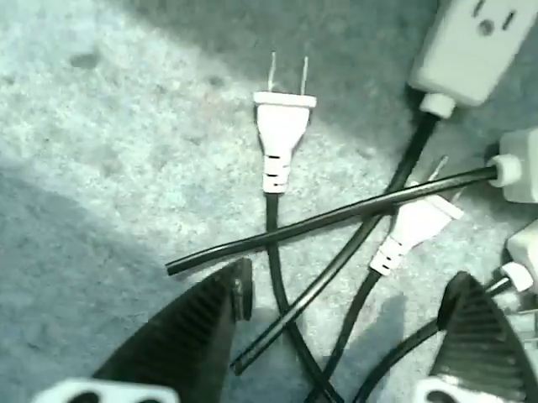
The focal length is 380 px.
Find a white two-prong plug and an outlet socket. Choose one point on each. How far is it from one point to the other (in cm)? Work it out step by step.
White two-prong plug: at (282, 126), depth ≈ 15.3 cm
Outlet socket: at (471, 43), depth ≈ 13.0 cm
Difference across the image ≈ 6.9 cm
Depth difference = 15.3 − 13.0 = 2.3 cm
Straight-line distance = √(difference across the image² + depth difference²) = √(6.9² + 2.3²) = 7.3 cm
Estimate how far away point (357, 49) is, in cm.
15.2
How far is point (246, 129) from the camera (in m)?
0.154
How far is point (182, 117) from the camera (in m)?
0.153
